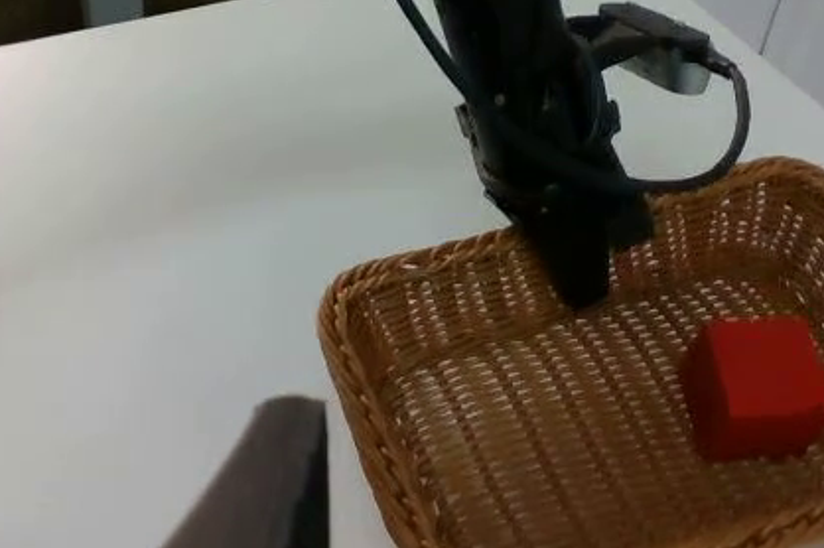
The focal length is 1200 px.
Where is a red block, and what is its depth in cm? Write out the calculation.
Pixel: (752, 375)
Opposite edges: (752, 322), (761, 455)
Size in pixels = √((761 − 752)² + (455 − 322)²) = 133 px
Actual size ≈ 6.6 cm
Depth = focal length × actual size / size in pixels = 1200 × 6.6 / 133 = 59.5 cm
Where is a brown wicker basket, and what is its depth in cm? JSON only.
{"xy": [521, 424], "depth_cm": 62.2}
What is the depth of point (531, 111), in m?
0.544
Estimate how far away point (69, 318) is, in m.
0.678
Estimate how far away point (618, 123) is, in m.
0.591
